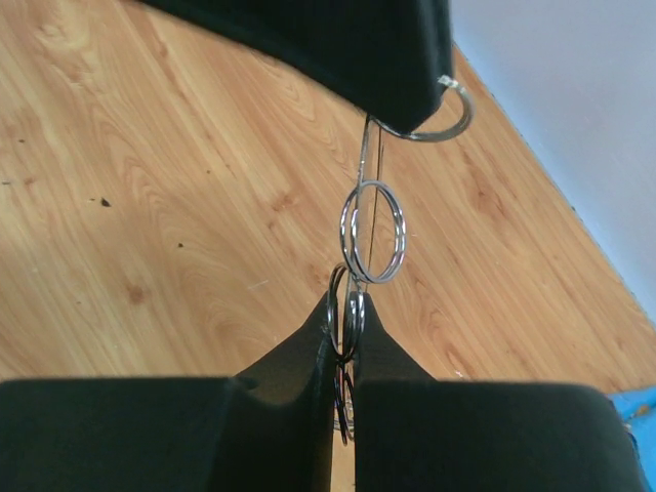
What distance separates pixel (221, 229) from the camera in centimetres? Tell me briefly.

Along the camera's viewing axis, pixel (221, 229) is 44.0 cm out.

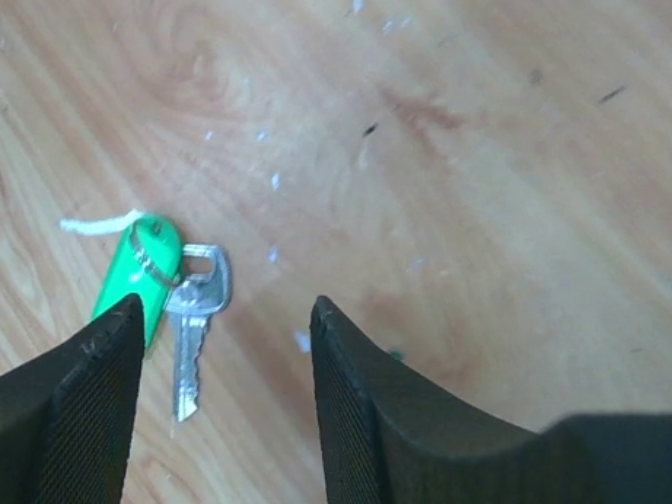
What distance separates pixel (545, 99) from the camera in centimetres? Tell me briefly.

Along the camera's viewing axis, pixel (545, 99) is 16.8 cm out.

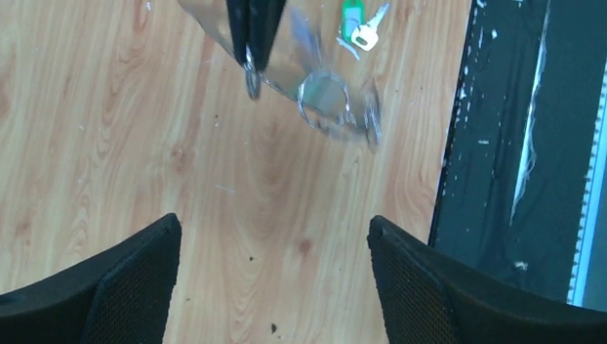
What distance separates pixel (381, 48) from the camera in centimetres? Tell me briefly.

Along the camera's viewing axis, pixel (381, 48) is 43.3 cm out.

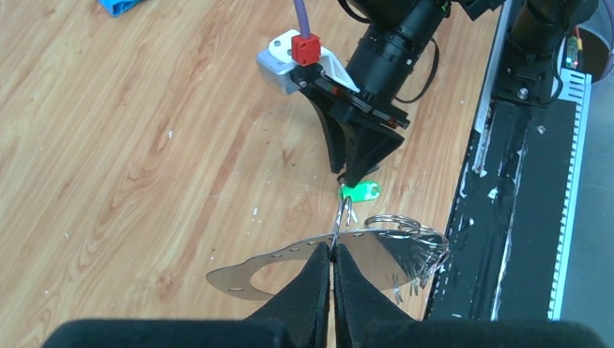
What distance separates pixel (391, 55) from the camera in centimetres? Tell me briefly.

Along the camera's viewing axis, pixel (391, 55) is 36.1 cm out.

